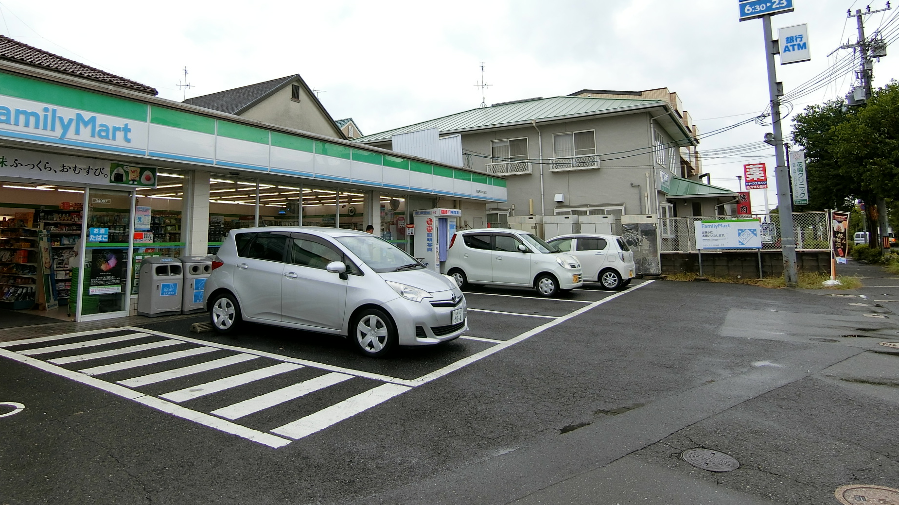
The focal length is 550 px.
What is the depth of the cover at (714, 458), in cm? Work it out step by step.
Opposite edges: (682, 453), (739, 467)
Actual size ≈ 39.3 cm
Size in pixels = √((739 - 682)² + (467 - 453)²) = 59 px
Distance from the camera = focal length × actual size / size in pixels = 550 × 39.3 / 59 = 366.4 cm
